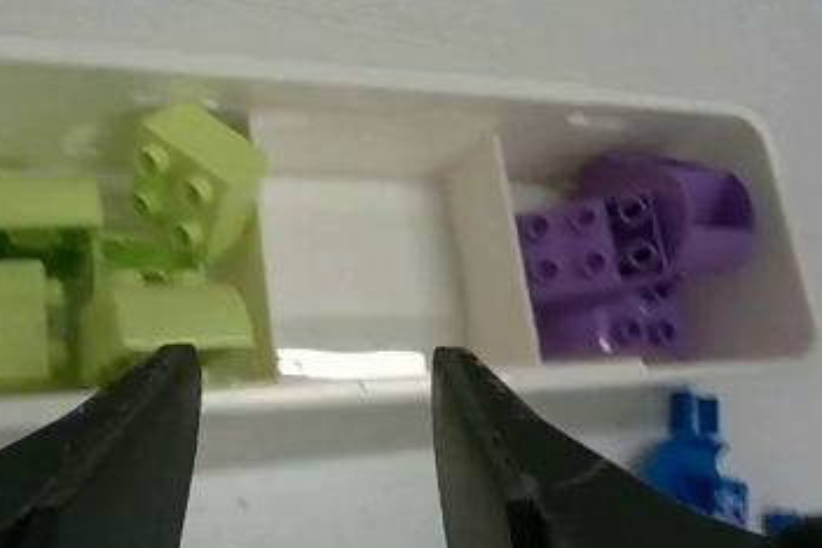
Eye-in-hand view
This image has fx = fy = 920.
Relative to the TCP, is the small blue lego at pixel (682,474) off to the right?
Yes.
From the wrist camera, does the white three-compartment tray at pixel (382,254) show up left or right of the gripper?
Right.
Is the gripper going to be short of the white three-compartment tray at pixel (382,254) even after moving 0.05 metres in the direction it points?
Yes.
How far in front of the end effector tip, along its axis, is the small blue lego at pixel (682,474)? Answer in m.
About 0.07 metres.
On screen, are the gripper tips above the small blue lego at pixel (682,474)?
Yes.
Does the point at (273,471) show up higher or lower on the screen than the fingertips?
Lower.
